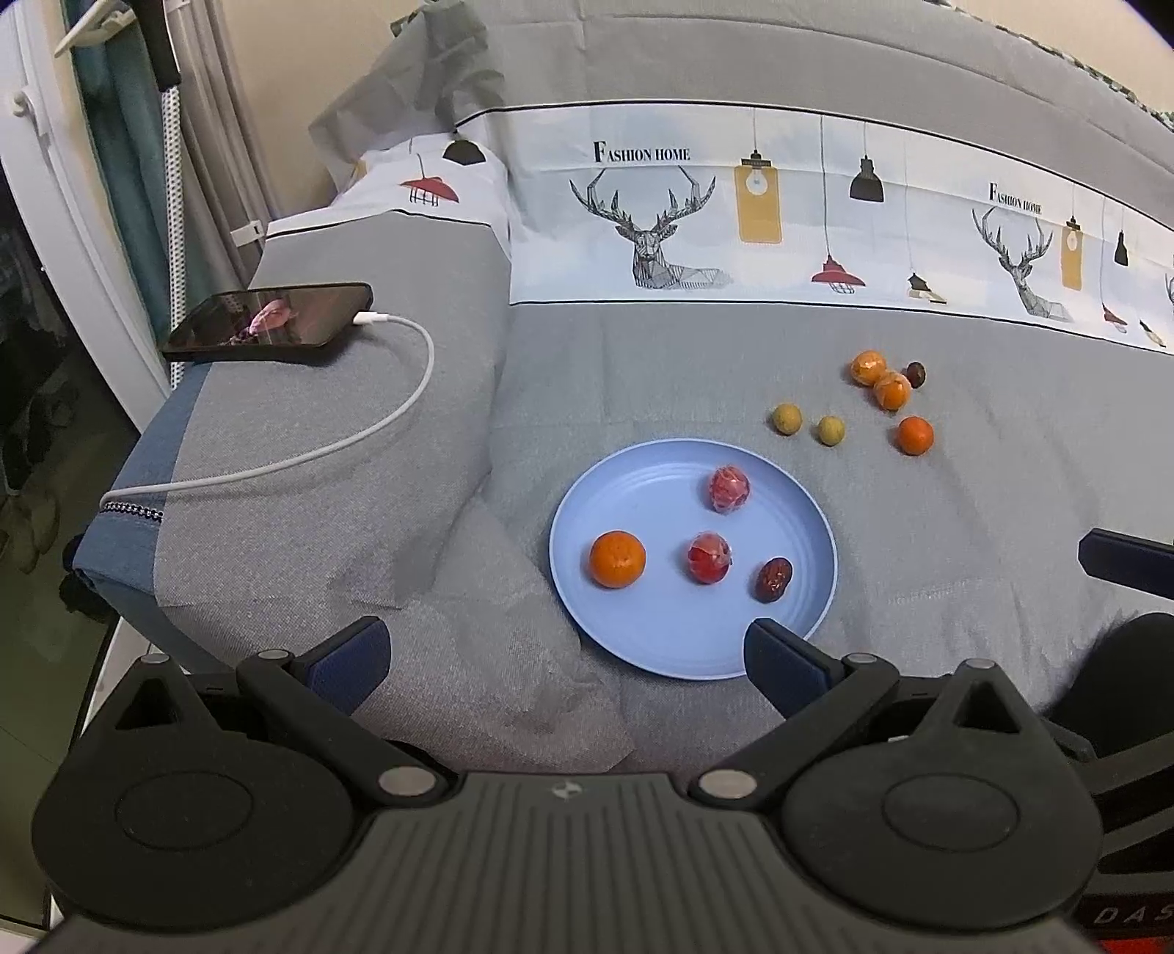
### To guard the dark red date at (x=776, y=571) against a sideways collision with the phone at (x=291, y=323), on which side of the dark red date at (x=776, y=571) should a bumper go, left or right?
left

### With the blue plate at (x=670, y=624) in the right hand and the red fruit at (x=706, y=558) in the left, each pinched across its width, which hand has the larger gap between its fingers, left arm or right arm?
right arm

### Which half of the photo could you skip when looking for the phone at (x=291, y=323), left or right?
right

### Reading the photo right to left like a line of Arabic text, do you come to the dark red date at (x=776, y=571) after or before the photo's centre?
before

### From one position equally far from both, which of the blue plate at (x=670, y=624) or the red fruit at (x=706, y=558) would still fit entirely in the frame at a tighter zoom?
the red fruit

